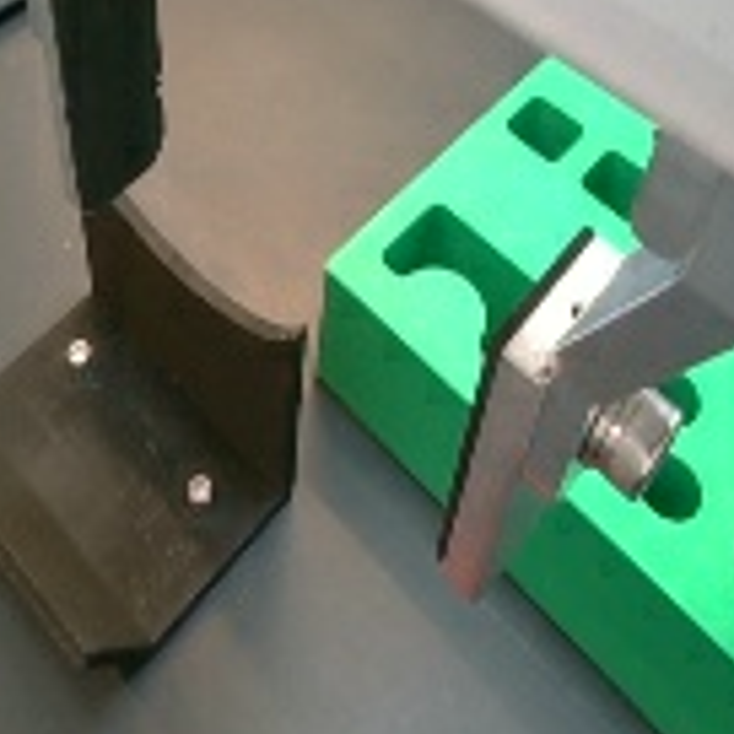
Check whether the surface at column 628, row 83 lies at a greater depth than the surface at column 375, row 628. No.
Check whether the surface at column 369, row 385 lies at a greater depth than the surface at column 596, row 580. Yes.
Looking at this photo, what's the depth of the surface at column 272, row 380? Roughly 11.9 inches.
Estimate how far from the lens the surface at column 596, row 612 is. Roughly 12.2 inches.
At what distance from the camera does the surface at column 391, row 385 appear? Roughly 13.3 inches.
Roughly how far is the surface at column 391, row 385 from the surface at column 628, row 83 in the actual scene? Roughly 10.4 inches.
